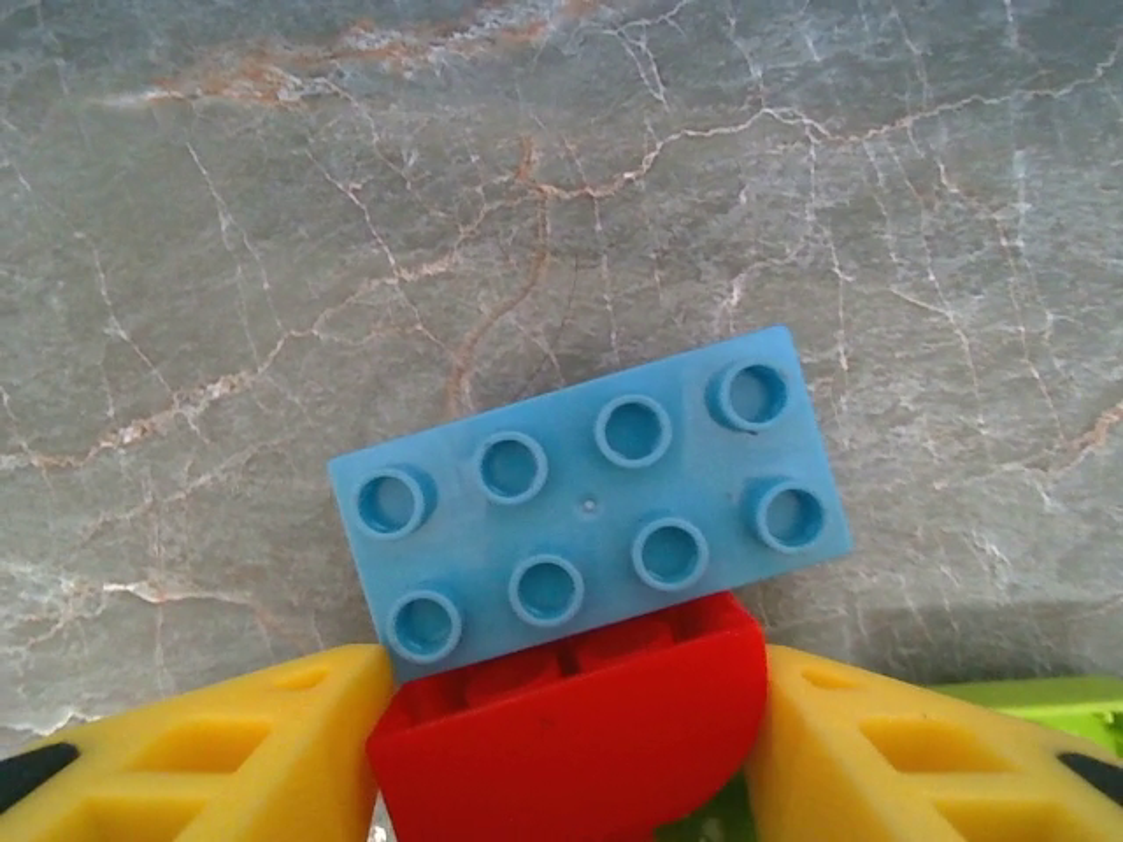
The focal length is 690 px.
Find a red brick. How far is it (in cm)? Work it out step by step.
Pixel: (562, 772)
Endpoints: (387, 801), (765, 693)
Apparent span = sqrt((765 - 387)^2 + (801 - 693)^2) = 393 px
Physical span: about 4.5 cm
Distance = focal length * physical span / apparent span = 690 * 4.5 / 393 = 7.9 cm
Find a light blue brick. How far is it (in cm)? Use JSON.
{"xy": [588, 500], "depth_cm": 8.9}
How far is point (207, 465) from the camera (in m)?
0.11
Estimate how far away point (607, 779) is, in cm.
7.9
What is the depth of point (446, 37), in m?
0.11
